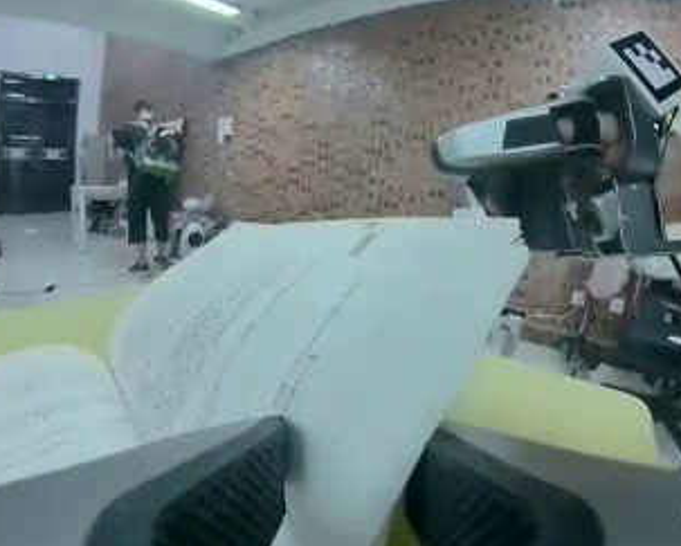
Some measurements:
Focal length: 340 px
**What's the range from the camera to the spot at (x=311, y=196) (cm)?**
327.4 centimeters or so.

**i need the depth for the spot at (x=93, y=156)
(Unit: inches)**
246.1 inches.

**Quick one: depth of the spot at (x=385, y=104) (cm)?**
Depth: 264.0 centimeters.

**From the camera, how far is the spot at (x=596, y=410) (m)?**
I'd say 0.251 meters.

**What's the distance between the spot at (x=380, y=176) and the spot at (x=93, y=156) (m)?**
Estimated: 6.972 meters.

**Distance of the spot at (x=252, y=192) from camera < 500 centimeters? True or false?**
true

